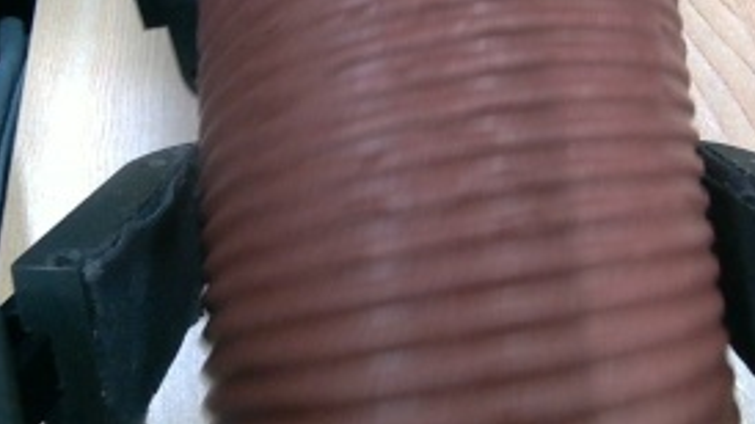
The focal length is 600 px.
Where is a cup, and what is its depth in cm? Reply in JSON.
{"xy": [447, 155], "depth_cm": 5.8}
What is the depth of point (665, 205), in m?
0.065
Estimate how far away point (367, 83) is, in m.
0.061
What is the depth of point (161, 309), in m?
0.076
